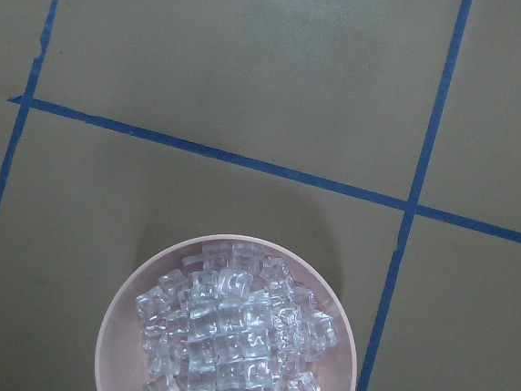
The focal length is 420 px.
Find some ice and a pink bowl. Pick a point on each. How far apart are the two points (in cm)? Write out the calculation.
Ice: at (234, 282), depth ≈ 35.7 cm
Pink bowl: at (119, 358), depth ≈ 35.5 cm
Gap across the image ≈ 11.6 cm
Depth gap = 35.7 − 35.5 = 0.2 cm
Distance = √(gap across the image² + depth gap²) = √(11.6² + 0.2²) = 11.6 cm
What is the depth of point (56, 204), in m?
0.427
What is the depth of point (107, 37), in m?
0.432
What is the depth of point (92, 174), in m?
0.428
